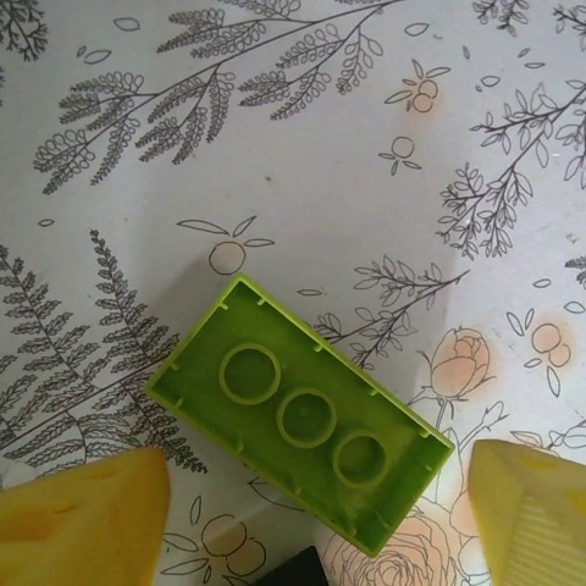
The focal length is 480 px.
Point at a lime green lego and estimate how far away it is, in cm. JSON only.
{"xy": [252, 377], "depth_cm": 10.5}
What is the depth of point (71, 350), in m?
0.107
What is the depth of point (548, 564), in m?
0.063
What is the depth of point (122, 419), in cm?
10.9
